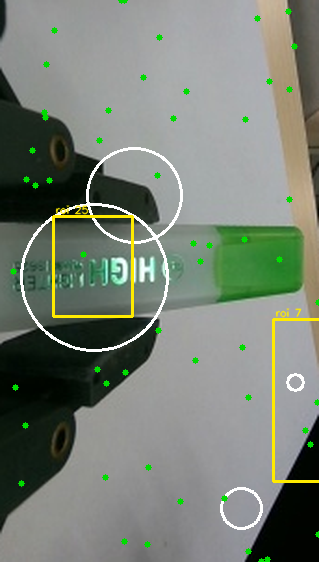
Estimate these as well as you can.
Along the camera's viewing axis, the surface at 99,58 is 21 centimeters out.
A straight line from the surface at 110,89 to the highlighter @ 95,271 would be 17 centimeters long.
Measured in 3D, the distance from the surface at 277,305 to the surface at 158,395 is 18 centimeters.
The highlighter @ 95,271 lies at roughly 9 centimeters from the camera.
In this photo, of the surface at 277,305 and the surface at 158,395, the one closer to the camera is the surface at 158,395.
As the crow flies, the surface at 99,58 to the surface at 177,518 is 36 centimeters.
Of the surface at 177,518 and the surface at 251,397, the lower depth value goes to the surface at 177,518.
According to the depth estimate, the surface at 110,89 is 22 centimeters from the camera.
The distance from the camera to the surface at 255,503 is 48 centimeters.
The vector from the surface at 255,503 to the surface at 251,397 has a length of 14 centimeters.
